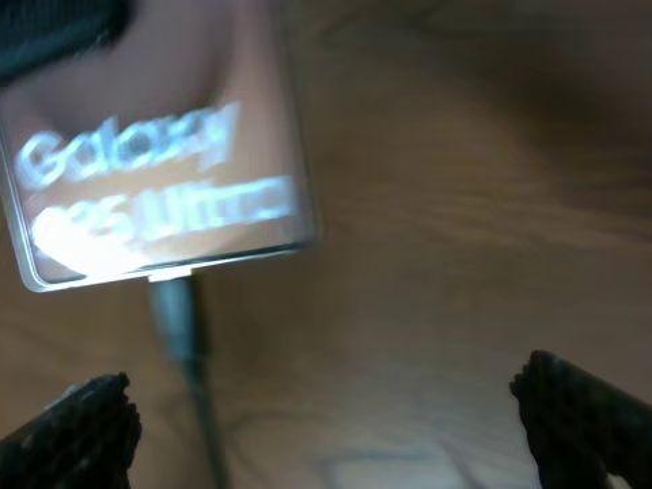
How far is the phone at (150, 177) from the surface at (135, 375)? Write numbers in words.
Four hundred ninety-six millimetres.
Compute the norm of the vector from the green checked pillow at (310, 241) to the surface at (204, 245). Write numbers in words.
Green checked pillow not visible.
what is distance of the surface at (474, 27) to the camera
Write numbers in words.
Four hundred forty-nine millimetres.
